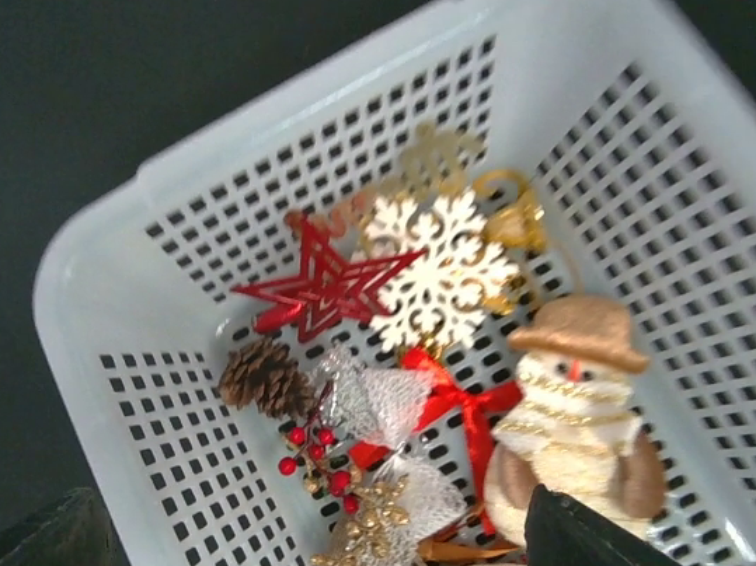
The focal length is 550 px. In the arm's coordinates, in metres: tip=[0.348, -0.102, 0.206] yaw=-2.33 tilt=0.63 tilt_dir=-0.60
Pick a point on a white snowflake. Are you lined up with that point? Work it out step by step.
White snowflake: at (435, 297)
Where the gripper would land if lowered straight down: (366, 459)
Error right in the image ~ 0.036 m
Error up in the image ~ 0.081 m
Image right, in the arm's axes = (cos(yaw), sin(yaw)) = (cos(-2.33), sin(-2.33)) = (-0.688, -0.725)
Image up, in the arm's axes = (-sin(yaw), cos(yaw)) = (0.725, -0.688)
Move = error right * image right + error up * image up = 0.036 * (-0.688, -0.725) + 0.081 * (0.725, -0.688) = (0.034, -0.082) m
Target = tip + move = (0.348, -0.102) + (0.034, -0.082) = (0.382, -0.184) m
Length of the move = sqrt(0.034**2 + (-0.082)**2) = 0.089 m
Lined up (within 0.02 m)? 0.089 >= 0.02, so no
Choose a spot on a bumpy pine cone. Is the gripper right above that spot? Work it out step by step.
Bumpy pine cone: at (261, 376)
Where the gripper would land if lowered straight down: (366, 459)
Error right in the image ~ -0.049 m
Error up in the image ~ 0.040 m
Image right, in the arm's axes = (cos(yaw), sin(yaw)) = (cos(-2.33), sin(-2.33)) = (-0.688, -0.725)
Image up, in the arm's axes = (-sin(yaw), cos(yaw)) = (0.725, -0.688)
Move = error right * image right + error up * image up = -0.049 * (-0.688, -0.725) + 0.040 * (0.725, -0.688) = (0.063, 0.008) m
Target = tip + move = (0.348, -0.102) + (0.063, 0.008) = (0.411, -0.094) m
Length of the move = sqrt(0.063**2 + 0.008**2) = 0.064 m
Lined up (within 0.02 m)? 0.064 >= 0.02, so no
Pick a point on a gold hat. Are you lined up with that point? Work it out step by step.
Gold hat: at (585, 327)
Where the gripper would land if lowered straight down: (366, 459)
Error right in the image ~ 0.108 m
Error up in the image ~ 0.065 m
Image right, in the arm's axes = (cos(yaw), sin(yaw)) = (cos(-2.33), sin(-2.33)) = (-0.688, -0.725)
Image up, in the arm's axes = (-sin(yaw), cos(yaw)) = (0.725, -0.688)
Move = error right * image right + error up * image up = 0.108 * (-0.688, -0.725) + 0.065 * (0.725, -0.688) = (-0.027, -0.123) m
Target = tip + move = (0.348, -0.102) + (-0.027, -0.123) = (0.321, -0.225) m
Length of the move = sqrt((-0.027)**2 + (-0.123)**2) = 0.126 m
Lined up (within 0.02 m)? 0.126 >= 0.02, so no
